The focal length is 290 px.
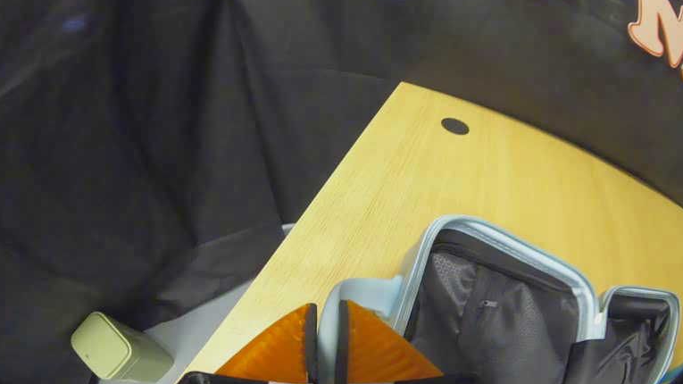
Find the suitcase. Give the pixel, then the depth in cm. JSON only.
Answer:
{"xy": [522, 309], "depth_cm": 21.1}

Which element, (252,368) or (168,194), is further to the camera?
(168,194)

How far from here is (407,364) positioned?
0.283ft

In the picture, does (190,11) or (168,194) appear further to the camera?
(168,194)

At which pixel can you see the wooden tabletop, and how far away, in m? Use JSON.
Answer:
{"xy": [477, 176], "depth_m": 0.388}

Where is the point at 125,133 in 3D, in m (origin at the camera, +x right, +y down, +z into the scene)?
(-0.391, -0.121, 0.400)

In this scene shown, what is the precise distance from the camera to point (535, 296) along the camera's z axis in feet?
0.712

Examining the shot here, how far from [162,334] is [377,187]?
34.91 inches

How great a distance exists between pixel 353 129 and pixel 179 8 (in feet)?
1.700

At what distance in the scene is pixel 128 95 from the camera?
36.8 centimetres

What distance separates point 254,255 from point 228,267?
0.303 ft

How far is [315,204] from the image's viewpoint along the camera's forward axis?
0.335 metres

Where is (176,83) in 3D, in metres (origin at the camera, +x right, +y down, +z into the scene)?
(-0.318, -0.238, 0.448)

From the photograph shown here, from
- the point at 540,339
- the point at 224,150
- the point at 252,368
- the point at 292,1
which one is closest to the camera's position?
the point at 252,368

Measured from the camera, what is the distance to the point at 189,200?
0.625 metres

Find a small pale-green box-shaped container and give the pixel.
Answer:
(116, 348)

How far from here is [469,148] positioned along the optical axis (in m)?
0.434

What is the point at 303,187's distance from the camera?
0.851 meters

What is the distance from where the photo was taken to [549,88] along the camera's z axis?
42.3 cm

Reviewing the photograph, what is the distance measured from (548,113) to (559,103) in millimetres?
40
